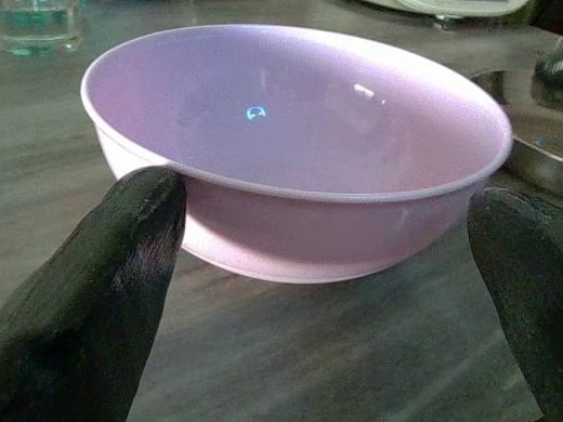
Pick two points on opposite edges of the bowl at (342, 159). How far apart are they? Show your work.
Actual span ≈ 10.5 cm
Edge pixels: (98, 135), (489, 174)
Span in pixels = √((489 - 98)² + (174 - 135)²) = 393 px
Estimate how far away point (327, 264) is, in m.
0.115
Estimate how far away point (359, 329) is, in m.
0.150
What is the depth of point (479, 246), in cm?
9.7
